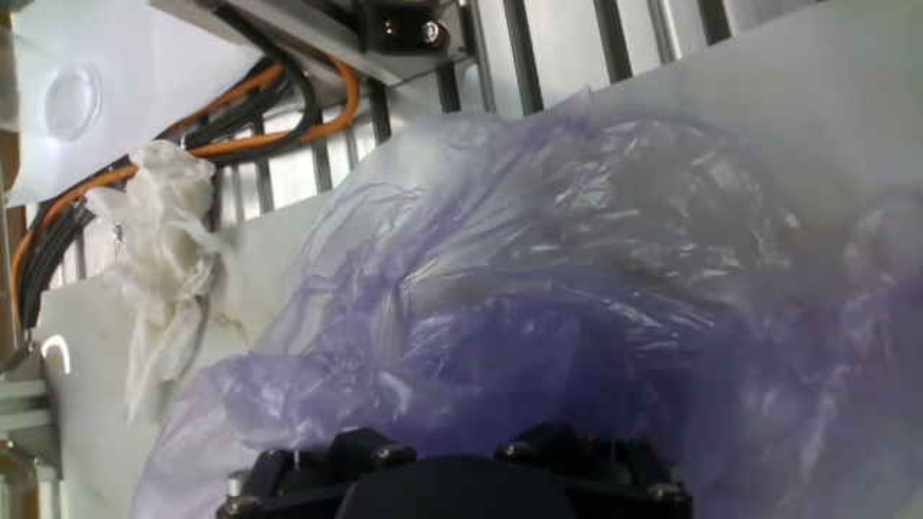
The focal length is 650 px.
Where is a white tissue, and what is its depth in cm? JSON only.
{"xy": [159, 274], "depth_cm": 35.5}
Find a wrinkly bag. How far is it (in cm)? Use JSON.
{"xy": [550, 274], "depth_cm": 23.5}
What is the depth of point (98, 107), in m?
0.417
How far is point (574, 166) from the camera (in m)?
0.243
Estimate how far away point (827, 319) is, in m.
0.207
